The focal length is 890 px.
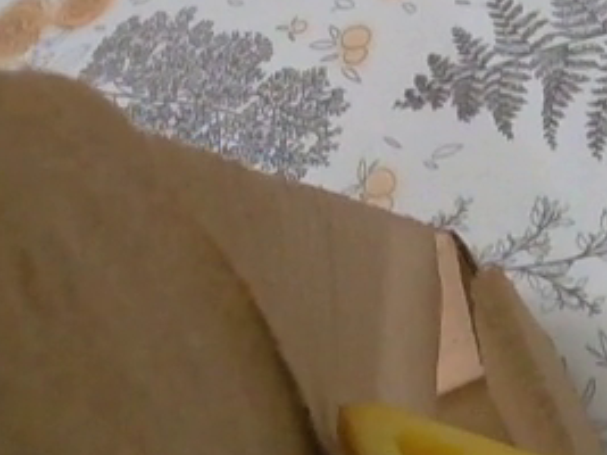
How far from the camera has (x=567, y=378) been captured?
0.723 ft

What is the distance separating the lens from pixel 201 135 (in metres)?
0.313

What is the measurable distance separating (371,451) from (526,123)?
194mm

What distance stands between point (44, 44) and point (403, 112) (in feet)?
0.594

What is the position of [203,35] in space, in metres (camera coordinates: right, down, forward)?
(-0.039, -0.074, 0.337)

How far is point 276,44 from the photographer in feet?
1.043

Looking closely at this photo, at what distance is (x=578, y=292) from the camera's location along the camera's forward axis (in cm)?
23.3

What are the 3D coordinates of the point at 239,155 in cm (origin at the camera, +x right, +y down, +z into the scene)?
(-2.2, -2.5, 30.1)

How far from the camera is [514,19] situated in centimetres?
27.9

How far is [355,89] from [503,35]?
0.050 meters

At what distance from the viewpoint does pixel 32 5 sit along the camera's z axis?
15.66 inches

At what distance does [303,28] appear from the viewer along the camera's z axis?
0.316m

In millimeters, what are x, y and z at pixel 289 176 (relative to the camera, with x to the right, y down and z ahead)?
(-5, -17, 288)

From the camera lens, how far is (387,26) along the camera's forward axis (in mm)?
299

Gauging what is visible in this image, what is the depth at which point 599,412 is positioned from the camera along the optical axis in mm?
219
